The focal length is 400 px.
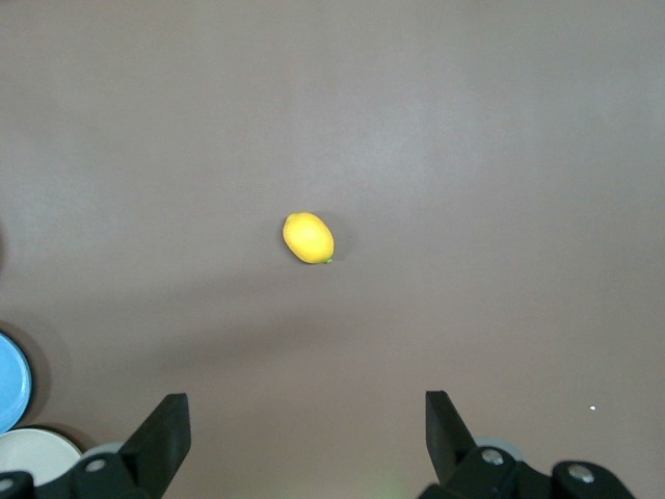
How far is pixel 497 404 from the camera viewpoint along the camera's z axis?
670mm

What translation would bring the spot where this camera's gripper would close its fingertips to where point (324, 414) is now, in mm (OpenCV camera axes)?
(-6, 211, 502)

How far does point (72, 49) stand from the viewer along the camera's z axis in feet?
1.921

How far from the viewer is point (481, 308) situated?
648 mm

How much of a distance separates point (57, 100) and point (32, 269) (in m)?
0.264

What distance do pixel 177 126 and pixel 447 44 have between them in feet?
1.383

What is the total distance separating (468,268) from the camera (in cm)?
63.9

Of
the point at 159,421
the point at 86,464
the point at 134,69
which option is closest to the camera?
the point at 86,464

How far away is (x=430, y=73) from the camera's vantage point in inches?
23.49

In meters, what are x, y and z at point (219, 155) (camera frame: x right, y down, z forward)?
(-0.175, -0.145, 0.610)

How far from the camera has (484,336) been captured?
65.4 cm

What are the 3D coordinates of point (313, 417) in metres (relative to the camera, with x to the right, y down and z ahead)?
(-0.036, 0.276, 0.666)

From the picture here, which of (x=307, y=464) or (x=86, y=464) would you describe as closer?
(x=86, y=464)

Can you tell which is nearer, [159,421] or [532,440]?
[159,421]

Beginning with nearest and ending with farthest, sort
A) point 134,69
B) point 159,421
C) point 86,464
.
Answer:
point 86,464, point 159,421, point 134,69

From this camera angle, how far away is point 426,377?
2.169 feet

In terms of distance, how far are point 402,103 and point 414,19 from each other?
0.121 m

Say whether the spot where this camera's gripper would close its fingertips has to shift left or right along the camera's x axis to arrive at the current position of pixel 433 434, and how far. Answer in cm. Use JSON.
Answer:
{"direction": "right", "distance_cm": 4.4}

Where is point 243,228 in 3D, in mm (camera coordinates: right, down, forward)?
(-142, -36, 626)

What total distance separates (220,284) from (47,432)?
34.2 centimetres

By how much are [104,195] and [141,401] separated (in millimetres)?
339

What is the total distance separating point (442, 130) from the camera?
1.998 feet

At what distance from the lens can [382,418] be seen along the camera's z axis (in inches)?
26.29

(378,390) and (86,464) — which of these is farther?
(378,390)

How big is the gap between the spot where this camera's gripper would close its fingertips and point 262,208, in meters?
0.486

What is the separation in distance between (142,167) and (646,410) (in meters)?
0.913

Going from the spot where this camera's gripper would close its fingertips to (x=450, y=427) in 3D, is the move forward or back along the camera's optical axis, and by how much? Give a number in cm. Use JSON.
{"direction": "back", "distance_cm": 4.3}
